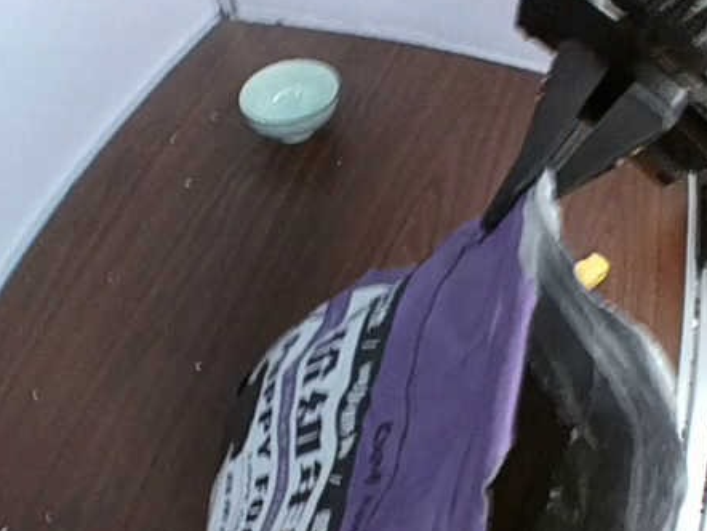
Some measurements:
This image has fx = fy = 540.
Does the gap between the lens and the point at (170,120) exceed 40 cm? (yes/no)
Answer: Yes.
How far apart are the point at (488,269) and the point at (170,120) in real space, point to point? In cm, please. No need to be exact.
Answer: 59 cm or so.
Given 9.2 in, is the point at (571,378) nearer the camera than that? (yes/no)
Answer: Yes.
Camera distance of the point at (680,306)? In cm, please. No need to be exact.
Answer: About 45 cm.
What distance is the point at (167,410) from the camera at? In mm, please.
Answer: It's about 441 mm away.
